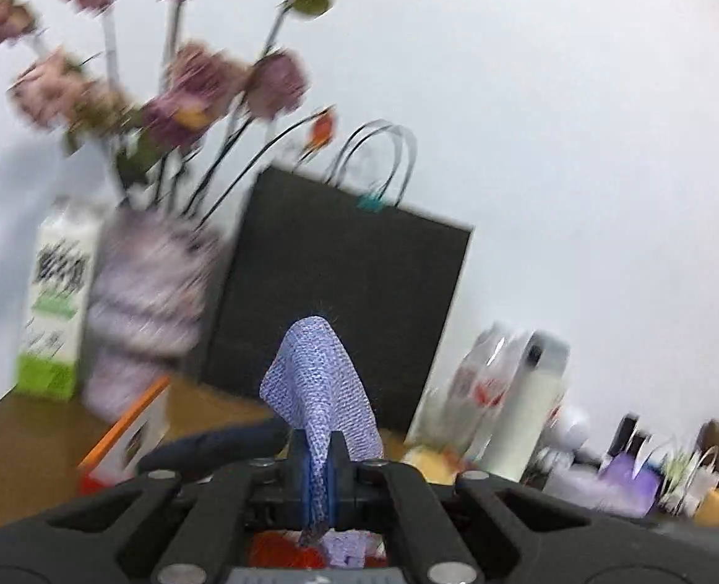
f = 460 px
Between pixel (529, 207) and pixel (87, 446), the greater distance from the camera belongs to pixel (529, 207).
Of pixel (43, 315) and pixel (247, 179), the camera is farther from pixel (247, 179).
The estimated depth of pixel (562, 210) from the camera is 71.2 cm.
